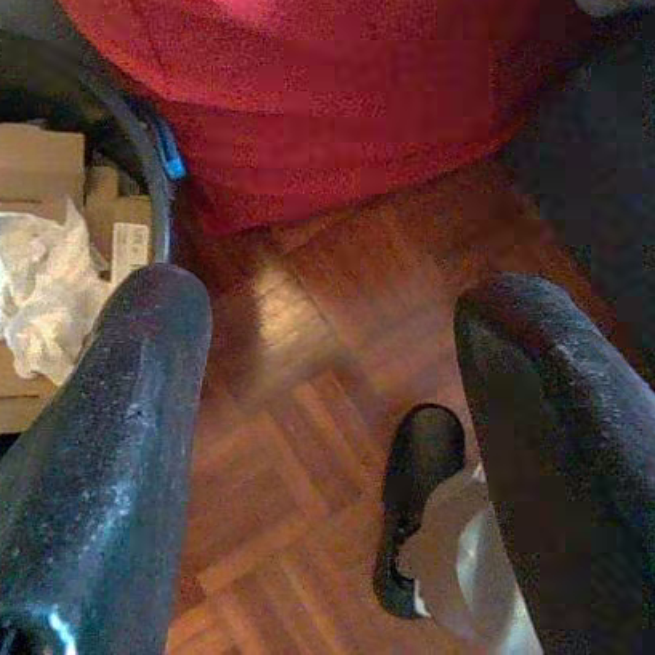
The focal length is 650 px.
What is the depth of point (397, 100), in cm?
49.6
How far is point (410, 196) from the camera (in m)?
0.671
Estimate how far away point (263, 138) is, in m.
0.482
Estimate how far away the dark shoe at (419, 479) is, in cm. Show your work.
True span ≈ 19.4 cm
Edge pixels: (382, 605), (442, 407)
Apparent span = √((442 − 382)² + (605 − 407)²) = 207 px
Depth = focal length × true span / apparent span = 650 × 19.4 / 207 = 60.9 cm
